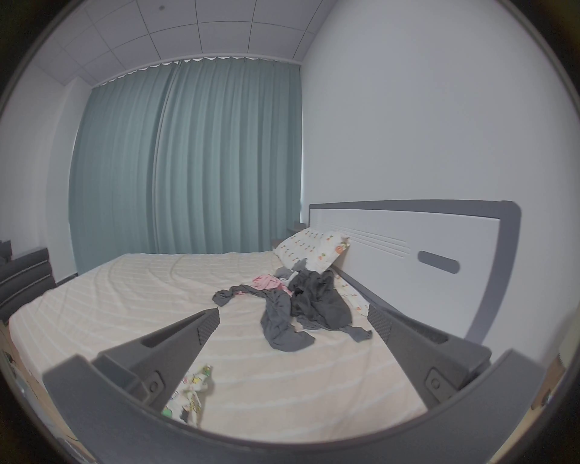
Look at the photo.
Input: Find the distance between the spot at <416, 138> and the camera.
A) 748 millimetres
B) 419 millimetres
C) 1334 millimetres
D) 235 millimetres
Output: B
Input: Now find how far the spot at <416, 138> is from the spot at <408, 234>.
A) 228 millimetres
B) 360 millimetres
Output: B
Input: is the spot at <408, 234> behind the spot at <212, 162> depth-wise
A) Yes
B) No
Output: B
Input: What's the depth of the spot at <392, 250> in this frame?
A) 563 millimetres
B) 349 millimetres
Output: A
